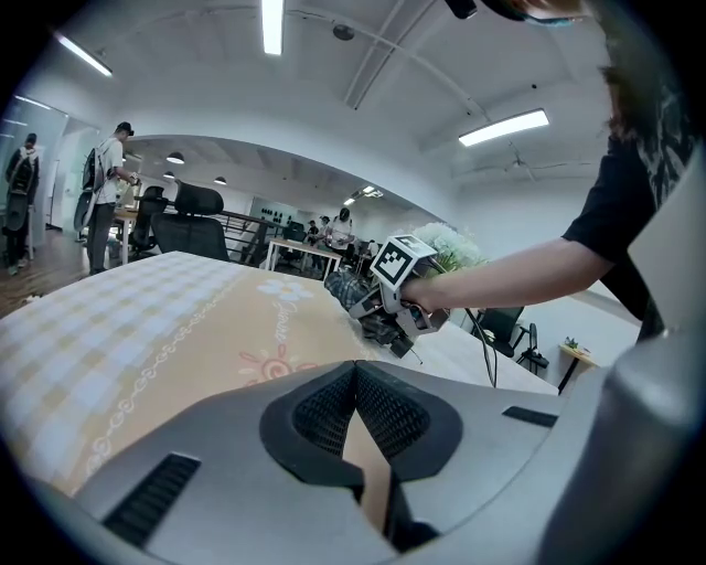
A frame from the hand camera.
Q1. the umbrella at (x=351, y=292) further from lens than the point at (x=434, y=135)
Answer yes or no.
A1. no

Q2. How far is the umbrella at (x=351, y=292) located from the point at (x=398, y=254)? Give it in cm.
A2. Best guess: 16.5 centimetres.

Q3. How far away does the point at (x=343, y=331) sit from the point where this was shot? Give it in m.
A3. The point at (x=343, y=331) sits about 0.372 metres away.

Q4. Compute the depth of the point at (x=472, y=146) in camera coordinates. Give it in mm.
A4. I'd say 2154 millimetres.

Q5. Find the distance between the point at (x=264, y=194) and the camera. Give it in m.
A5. It's 4.859 metres away.

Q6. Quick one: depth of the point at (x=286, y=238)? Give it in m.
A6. 3.330 metres, roughly.

